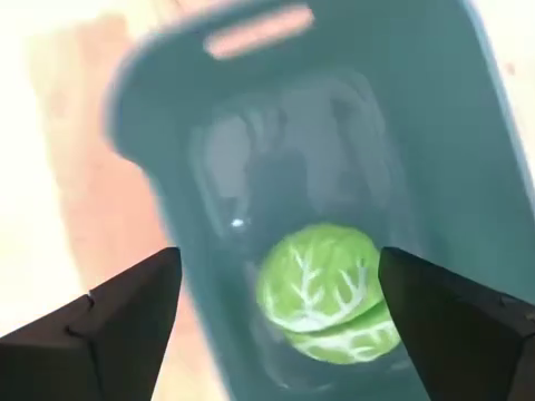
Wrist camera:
The green round produce @ x=318, y=280 is located 0.8 inches from the end effector's fingertips.
